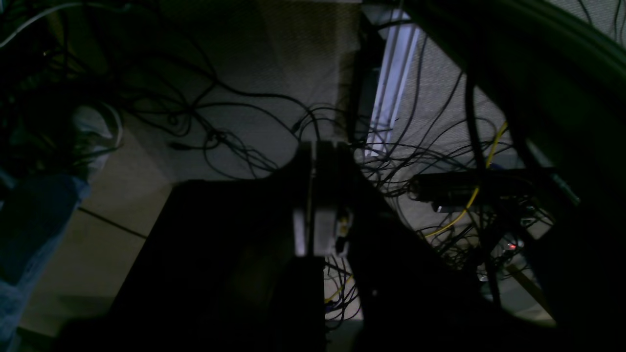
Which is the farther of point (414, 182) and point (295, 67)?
point (414, 182)

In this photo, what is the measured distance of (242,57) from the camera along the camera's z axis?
0.604m

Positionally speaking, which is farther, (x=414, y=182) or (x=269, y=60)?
(x=414, y=182)

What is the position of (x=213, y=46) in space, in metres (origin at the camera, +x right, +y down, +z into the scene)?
(-0.231, -0.294, 0.589)

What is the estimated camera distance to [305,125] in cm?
72.4

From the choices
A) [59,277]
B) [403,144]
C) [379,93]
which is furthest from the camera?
[59,277]

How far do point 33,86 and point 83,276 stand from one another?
112.4 cm

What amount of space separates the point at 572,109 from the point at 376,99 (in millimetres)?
474

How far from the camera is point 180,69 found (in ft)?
2.054

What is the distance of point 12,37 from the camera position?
514 millimetres

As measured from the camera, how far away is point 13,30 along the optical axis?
0.490 m

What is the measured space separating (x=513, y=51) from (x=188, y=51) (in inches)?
24.59

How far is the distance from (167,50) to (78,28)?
18.6 centimetres

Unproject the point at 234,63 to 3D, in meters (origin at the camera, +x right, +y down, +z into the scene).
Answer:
(-0.194, -0.267, 0.615)

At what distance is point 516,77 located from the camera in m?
0.191

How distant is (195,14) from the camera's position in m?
0.544

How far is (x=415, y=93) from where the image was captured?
2.267 ft

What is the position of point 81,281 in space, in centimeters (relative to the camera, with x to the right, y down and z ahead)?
(-122.1, 53.5, 135.4)

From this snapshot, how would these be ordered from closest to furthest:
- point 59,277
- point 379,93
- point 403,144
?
point 379,93 < point 403,144 < point 59,277

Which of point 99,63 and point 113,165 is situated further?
point 113,165

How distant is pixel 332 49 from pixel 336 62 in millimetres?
30

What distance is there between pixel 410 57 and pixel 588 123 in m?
0.461

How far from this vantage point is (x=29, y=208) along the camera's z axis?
58.8 cm
